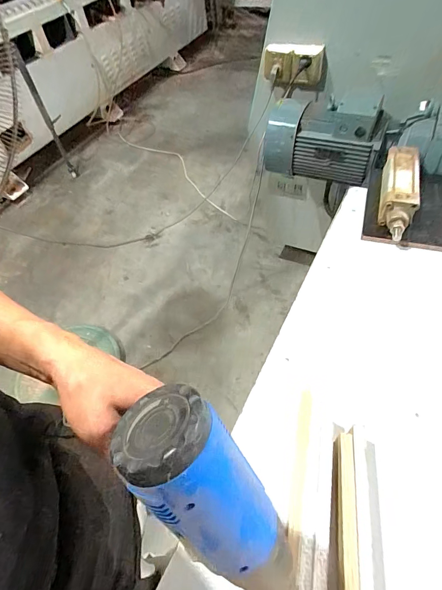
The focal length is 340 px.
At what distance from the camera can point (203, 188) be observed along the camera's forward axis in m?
2.460

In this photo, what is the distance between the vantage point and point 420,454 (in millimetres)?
475

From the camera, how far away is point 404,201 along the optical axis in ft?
2.236

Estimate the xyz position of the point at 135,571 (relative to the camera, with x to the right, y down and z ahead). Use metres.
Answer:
(-0.092, 0.298, 0.367)

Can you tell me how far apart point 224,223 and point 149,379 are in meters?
1.836

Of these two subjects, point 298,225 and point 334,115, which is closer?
point 334,115

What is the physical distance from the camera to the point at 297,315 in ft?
2.040

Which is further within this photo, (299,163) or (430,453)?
(299,163)

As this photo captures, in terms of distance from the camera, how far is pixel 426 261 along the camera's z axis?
0.681 metres

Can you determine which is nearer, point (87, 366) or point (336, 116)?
point (87, 366)

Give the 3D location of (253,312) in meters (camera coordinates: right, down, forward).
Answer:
(0.164, 0.089, 1.732)

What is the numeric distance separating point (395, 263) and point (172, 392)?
0.610 m

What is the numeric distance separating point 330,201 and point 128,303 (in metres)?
1.136

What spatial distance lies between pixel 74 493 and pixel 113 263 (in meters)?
1.798

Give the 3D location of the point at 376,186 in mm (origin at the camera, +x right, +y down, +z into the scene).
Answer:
(355, -247, 778)

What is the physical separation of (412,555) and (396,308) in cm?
38.0

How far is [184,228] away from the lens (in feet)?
7.050

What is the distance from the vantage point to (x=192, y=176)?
8.395ft

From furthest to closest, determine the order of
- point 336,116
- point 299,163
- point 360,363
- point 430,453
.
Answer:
1. point 299,163
2. point 336,116
3. point 360,363
4. point 430,453

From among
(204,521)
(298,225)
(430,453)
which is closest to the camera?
(204,521)

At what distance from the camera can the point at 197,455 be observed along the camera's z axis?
0.674 ft

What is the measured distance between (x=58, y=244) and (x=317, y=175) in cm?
179.4

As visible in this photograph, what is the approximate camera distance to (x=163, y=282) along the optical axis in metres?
1.932
